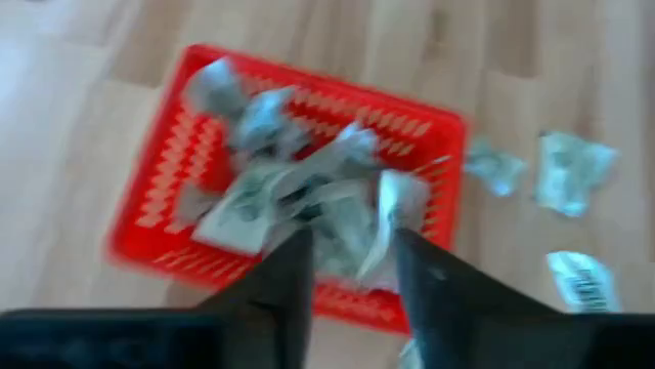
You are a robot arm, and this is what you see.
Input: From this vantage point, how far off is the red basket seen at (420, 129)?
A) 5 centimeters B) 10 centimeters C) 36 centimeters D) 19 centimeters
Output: D) 19 centimeters
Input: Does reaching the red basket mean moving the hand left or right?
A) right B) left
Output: A) right
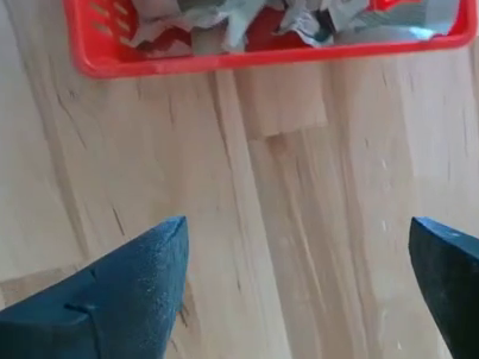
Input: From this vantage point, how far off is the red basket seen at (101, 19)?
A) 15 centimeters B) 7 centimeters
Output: A) 15 centimeters
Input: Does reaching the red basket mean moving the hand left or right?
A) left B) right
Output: A) left
